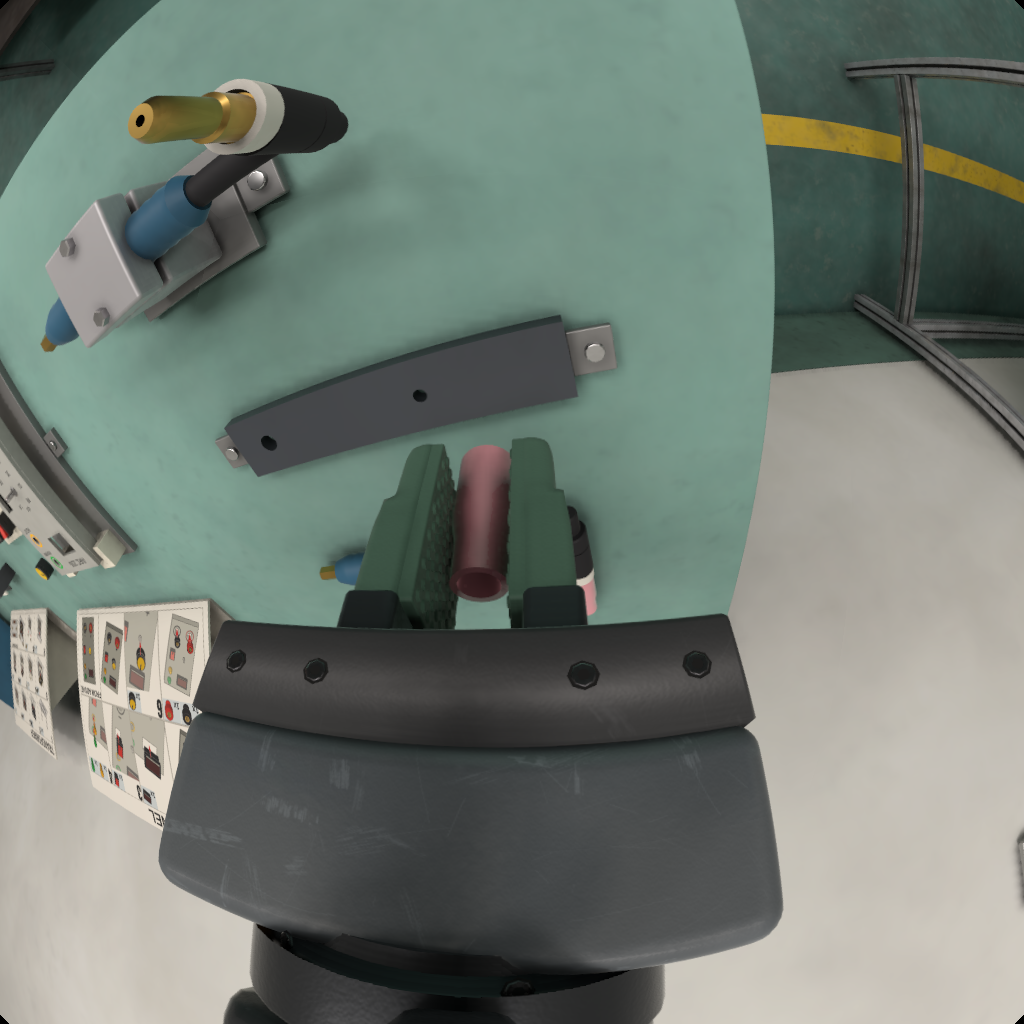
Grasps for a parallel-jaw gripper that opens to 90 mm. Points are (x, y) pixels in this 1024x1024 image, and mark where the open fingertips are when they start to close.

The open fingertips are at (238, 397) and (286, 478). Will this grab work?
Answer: No

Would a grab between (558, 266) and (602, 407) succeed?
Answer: No

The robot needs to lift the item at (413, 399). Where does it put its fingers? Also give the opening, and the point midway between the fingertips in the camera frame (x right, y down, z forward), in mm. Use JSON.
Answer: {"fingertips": [[354, 348], [402, 446]], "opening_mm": 63, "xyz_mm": [-69, -58, 214]}

